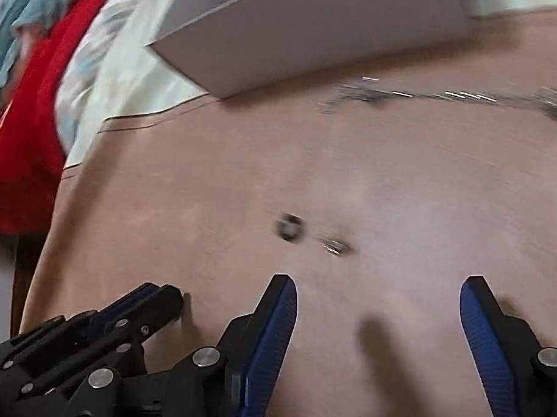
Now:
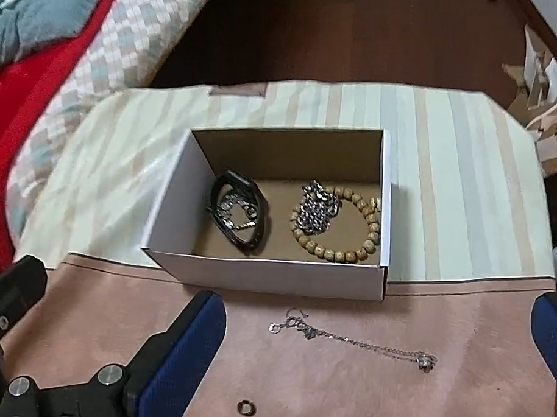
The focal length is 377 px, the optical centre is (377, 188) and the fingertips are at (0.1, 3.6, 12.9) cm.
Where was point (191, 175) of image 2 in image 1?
out of view
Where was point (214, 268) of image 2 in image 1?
[238, 31]
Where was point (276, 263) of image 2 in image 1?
out of view
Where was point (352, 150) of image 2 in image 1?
out of view
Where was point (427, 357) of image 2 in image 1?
out of view
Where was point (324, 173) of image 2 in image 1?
out of view
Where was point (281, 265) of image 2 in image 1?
out of view
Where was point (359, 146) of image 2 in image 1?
out of view
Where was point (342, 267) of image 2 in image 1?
out of view
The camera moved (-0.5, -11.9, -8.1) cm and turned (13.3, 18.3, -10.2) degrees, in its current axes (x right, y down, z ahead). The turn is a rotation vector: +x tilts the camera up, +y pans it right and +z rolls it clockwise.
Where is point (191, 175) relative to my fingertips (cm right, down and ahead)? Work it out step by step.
Same point in image 1: out of view, so can't triangulate
Estimated depth ≈ 30.3 cm
Right of the camera ≈ -16.4 cm
Down from the camera ≈ -1.1 cm
Offset = (right, down, depth) - fingertips = (-16.4, -1.1, 30.3) - (0.1, 3.6, 12.9) = (-16.5, -4.7, 17.4) cm
Would the fingertips close on that exact spot? no
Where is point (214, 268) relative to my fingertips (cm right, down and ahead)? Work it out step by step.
Same point in image 1: (238, 31)
Lens distortion: too large to triangulate
Estimated depth ≈ 24.7 cm
Right of the camera ≈ -11.6 cm
Down from the camera ≈ 5.7 cm
Offset = (right, down, depth) - fingertips = (-11.6, 5.7, 24.7) - (0.1, 3.6, 12.9) = (-11.7, 2.1, 11.8) cm
Would the fingertips close on that exact spot? no
